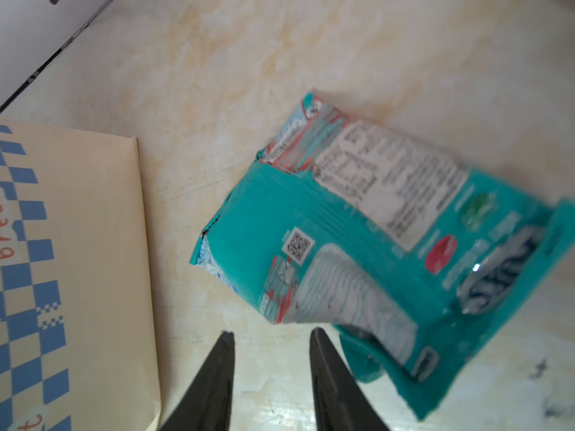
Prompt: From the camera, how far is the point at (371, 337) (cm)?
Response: The camera is 11.0cm from the point at (371, 337).

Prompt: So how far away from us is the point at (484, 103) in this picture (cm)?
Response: The point at (484, 103) sits about 13.4cm away.

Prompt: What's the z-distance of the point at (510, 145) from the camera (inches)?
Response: Roughly 5.1in.

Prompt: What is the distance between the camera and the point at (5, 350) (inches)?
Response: It's roughly 4.3in from the lens.

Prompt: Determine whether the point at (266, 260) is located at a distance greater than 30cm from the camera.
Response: No.

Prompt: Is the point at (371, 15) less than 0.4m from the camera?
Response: Yes.

